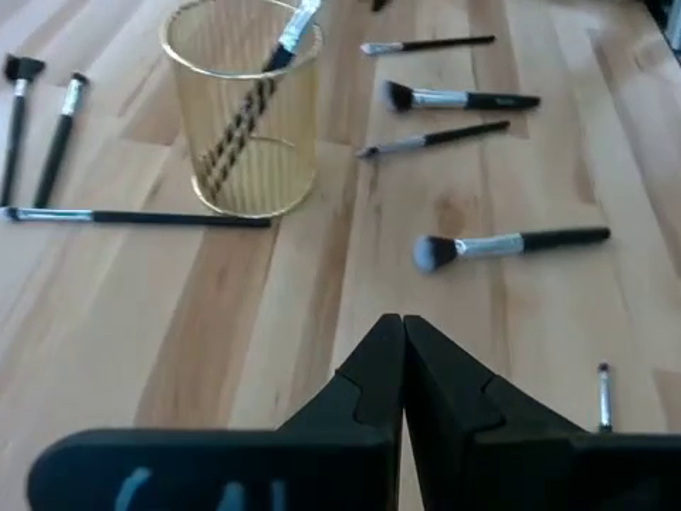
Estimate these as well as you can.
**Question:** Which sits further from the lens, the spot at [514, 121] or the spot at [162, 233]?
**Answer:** the spot at [514, 121]

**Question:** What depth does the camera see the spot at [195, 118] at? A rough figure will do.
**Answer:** 244 millimeters

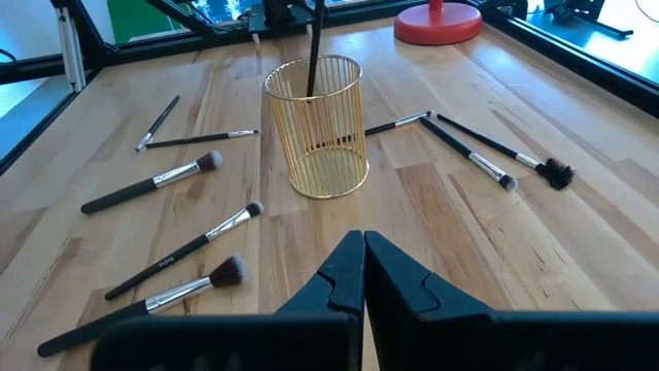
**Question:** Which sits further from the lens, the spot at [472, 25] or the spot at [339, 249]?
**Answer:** the spot at [472, 25]

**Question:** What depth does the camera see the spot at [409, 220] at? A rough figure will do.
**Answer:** 280 millimeters

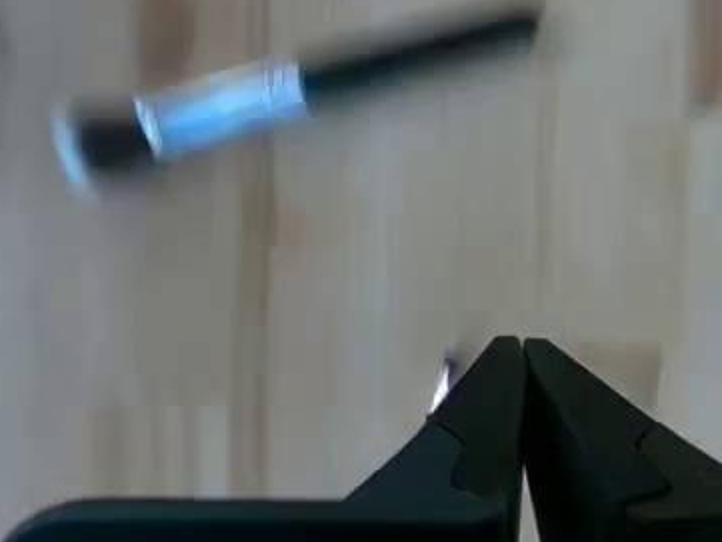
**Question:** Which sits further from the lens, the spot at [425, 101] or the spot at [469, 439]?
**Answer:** the spot at [425, 101]

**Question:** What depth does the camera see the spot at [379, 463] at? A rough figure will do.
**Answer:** 180 millimeters

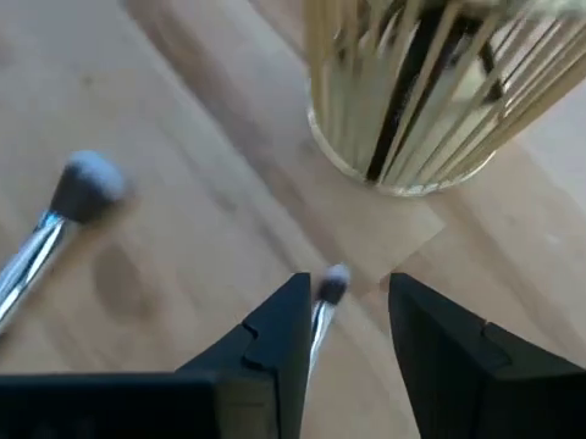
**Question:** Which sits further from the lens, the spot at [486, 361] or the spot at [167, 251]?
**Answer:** the spot at [167, 251]

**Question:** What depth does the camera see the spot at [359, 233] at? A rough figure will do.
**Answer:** 149 millimeters

